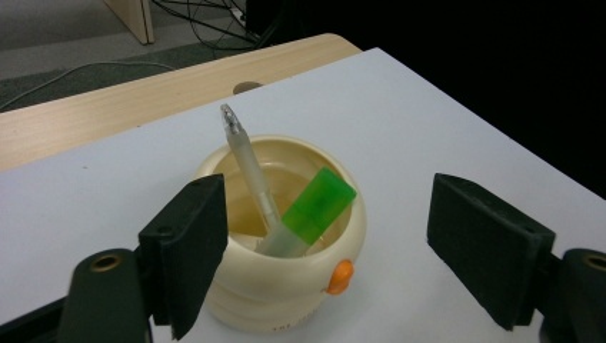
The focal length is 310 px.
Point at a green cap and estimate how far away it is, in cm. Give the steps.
Pixel: (326, 196)
Edge pixels: (296, 233), (341, 179)
Apparent size = √((341 − 296)² + (233 − 179)²) = 70 px
True size ≈ 3.9 cm
Distance = focal length × true size / apparent size = 310 × 3.9 / 70 = 17.3 cm
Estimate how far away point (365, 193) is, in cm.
31.1
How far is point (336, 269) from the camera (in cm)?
15.2
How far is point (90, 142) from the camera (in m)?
0.305
